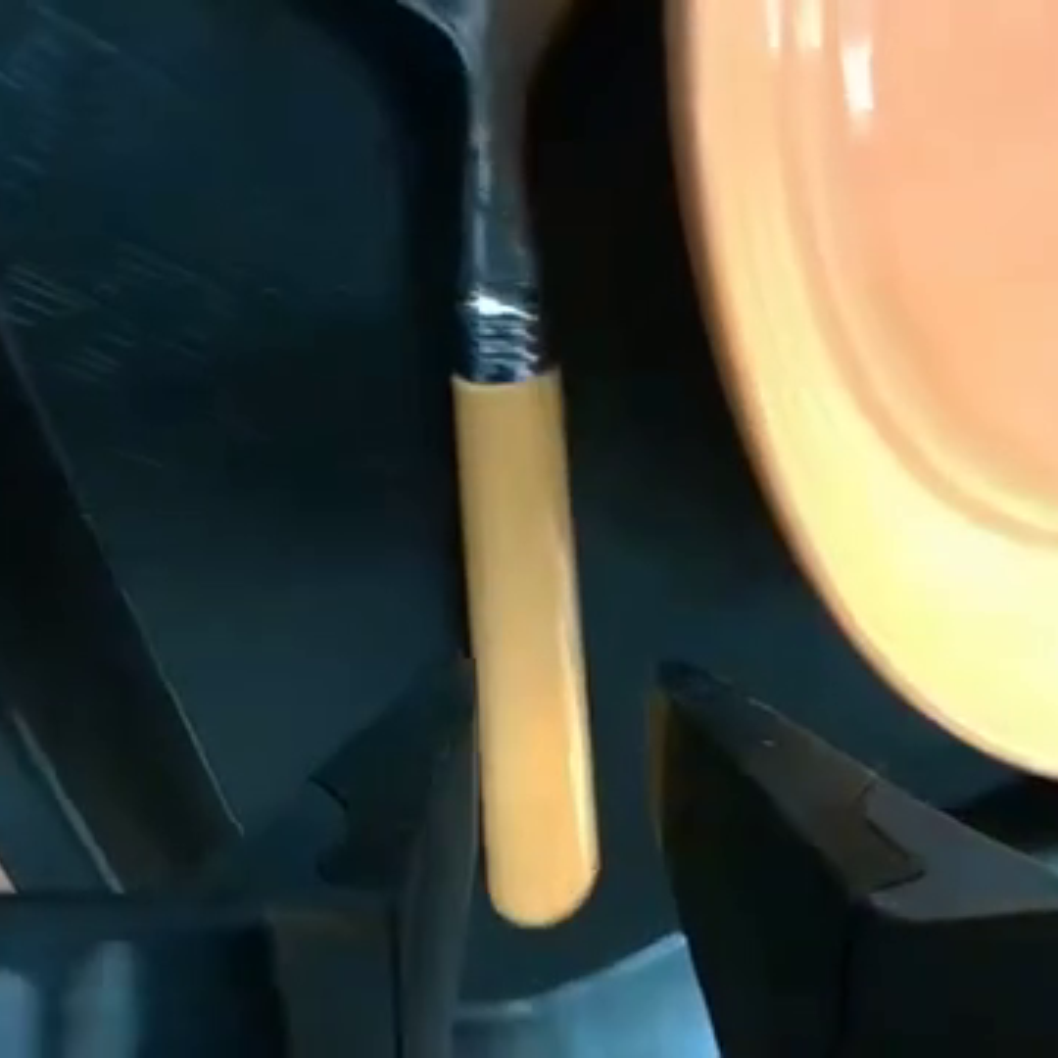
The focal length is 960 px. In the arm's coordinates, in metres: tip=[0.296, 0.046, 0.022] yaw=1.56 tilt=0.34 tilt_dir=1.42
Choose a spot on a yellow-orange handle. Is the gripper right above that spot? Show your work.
Yellow-orange handle: pixel (521, 589)
Going straight down, the gripper lands at: (525, 641)
Gap right in the picture ≈ 0.000 m
Gap up in the picture ≈ 0.006 m
Picture right, in the arm's axes = (cos(yaw), sin(yaw)) = (cos(1.56), sin(1.56)) = (0.011, 1.000)
Picture up, in the arm's axes = (-sin(yaw), cos(yaw)) = (-1.000, 0.011)
Move = gap right × picture right + gap up × picture up = 0.000 × (0.011, 1.000) + 0.006 × (-1.000, 0.011) = (-0.006, 0.000) m
New position = tip + move = (0.296, 0.046) + (-0.006, 0.000) = (0.290, 0.046) m
Length of the move = √((-0.006)² + 0.000²) = 0.006 m
Lined up (within 0.02 m)? 0.006 < 0.02, so yes
